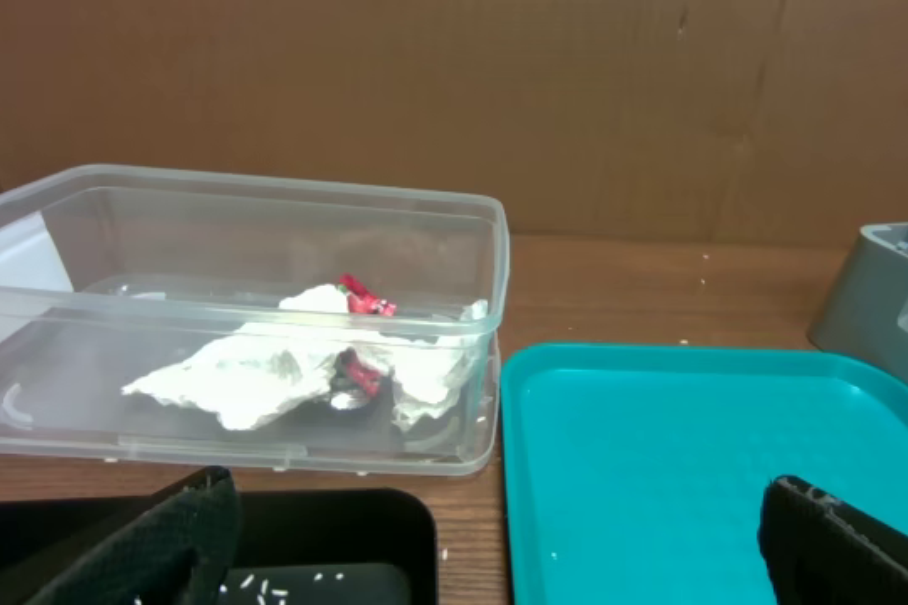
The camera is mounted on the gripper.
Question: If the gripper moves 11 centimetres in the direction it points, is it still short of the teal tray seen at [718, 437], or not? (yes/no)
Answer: Yes.

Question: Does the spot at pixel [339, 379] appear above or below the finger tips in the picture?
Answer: Above.

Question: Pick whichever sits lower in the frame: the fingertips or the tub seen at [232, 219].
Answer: The fingertips.

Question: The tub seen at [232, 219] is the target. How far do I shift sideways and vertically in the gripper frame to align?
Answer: Left: 20.5 centimetres; down: 5.2 centimetres.

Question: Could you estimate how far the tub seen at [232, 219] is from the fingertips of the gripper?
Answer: About 39.1 centimetres.

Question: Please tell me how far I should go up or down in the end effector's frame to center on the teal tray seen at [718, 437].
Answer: Down: 16.1 centimetres.

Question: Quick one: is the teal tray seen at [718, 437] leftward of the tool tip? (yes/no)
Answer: No.

